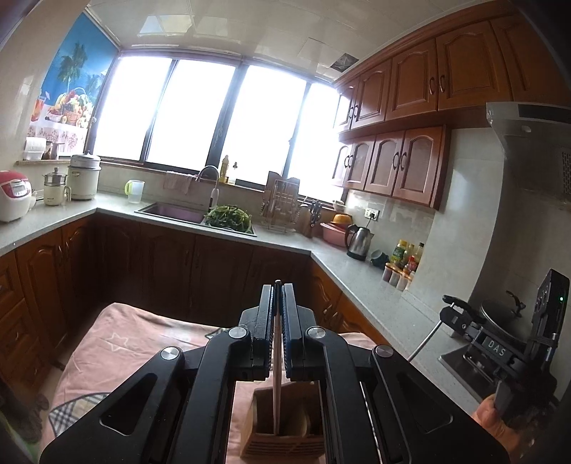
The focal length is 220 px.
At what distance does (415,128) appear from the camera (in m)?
0.917

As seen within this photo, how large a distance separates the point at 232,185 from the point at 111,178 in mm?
1107

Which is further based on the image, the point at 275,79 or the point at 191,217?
the point at 275,79

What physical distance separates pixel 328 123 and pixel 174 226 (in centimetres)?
157.7

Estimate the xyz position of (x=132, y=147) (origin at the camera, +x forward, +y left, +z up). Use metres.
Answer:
(1.617, 1.323, 0.803)

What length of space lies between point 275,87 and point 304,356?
220.9 cm

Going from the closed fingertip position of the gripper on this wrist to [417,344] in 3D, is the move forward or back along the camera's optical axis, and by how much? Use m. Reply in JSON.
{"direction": "forward", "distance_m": 0.409}

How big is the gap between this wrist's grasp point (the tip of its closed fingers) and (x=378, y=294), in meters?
0.935

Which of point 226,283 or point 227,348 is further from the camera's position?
point 226,283

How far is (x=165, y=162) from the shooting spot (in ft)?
5.711

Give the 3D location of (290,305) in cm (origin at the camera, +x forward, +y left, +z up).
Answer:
(9.6, -0.7, -3.2)

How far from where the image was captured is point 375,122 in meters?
1.123

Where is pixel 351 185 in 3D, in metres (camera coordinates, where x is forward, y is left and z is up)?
(1.528, -0.565, 0.359)

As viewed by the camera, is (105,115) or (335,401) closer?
(335,401)

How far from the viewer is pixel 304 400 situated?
0.802 feet

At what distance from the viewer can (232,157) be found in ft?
5.731

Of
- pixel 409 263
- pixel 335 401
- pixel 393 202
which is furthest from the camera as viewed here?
pixel 393 202

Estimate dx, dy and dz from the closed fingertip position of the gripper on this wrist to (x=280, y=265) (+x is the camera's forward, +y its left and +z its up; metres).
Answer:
(1.222, -0.036, -0.155)

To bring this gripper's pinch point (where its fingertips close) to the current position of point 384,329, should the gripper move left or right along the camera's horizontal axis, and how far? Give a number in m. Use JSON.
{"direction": "right", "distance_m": 0.370}

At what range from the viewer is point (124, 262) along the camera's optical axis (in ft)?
3.781

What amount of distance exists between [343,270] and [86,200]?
171.9 cm

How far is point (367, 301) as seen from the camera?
0.810m

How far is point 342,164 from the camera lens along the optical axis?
1.718m

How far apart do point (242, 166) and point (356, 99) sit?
112.7 centimetres

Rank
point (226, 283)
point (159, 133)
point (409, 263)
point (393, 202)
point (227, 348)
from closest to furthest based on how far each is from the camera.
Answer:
1. point (227, 348)
2. point (409, 263)
3. point (226, 283)
4. point (393, 202)
5. point (159, 133)

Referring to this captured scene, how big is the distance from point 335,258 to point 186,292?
3.178ft

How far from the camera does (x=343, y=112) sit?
1.570 m
